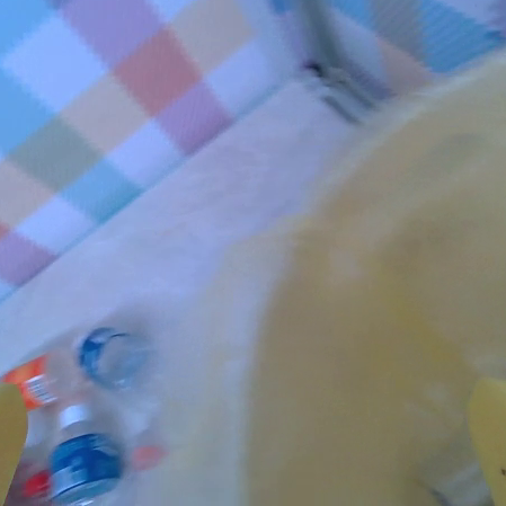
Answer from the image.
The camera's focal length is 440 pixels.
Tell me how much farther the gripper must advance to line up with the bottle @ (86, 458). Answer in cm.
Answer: Measured along the approach axis, the fingertips are short of the bottle @ (86, 458) by 22.9 centimetres.
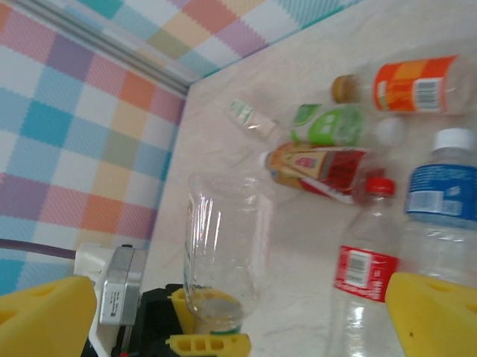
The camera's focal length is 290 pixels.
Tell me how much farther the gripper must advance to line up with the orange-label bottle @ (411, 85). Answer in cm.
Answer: Measured along the approach axis, the fingertips are short of the orange-label bottle @ (411, 85) by 24.9 centimetres.
